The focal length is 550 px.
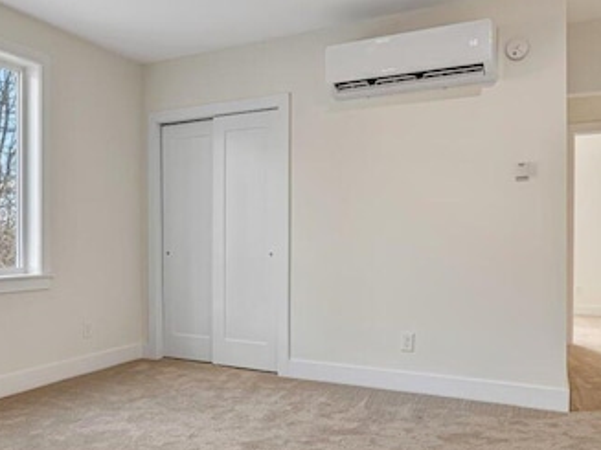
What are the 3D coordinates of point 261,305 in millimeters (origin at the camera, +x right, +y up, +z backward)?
(-313, -641, -4342)

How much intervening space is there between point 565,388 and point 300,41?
2.93m

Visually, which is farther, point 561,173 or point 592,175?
point 592,175

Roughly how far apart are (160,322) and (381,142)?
2.44 metres

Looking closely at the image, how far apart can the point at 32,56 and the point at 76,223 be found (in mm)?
1219

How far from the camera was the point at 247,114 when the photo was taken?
439 cm

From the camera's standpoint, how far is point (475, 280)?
3610 millimetres

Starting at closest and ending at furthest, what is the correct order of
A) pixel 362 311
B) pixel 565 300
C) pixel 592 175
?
pixel 565 300 < pixel 362 311 < pixel 592 175

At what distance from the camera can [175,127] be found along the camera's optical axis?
15.5 ft

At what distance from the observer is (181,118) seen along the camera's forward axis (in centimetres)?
465

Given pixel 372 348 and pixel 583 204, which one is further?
pixel 583 204

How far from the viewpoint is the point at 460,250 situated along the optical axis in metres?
3.66

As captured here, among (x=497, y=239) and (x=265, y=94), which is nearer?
(x=497, y=239)

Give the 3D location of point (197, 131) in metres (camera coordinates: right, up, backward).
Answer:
(-0.88, 0.79, -4.64)

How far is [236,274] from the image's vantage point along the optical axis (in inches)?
175

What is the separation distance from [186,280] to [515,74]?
2.94 metres

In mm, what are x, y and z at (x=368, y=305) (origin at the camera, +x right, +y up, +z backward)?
(468, -571, -3909)

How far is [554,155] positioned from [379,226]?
1155 mm

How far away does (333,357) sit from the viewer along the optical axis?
4.01 metres

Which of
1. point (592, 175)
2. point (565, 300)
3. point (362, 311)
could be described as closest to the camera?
point (565, 300)

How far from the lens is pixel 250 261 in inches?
173

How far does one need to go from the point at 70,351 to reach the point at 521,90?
3.59 meters

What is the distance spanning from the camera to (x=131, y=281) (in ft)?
15.3
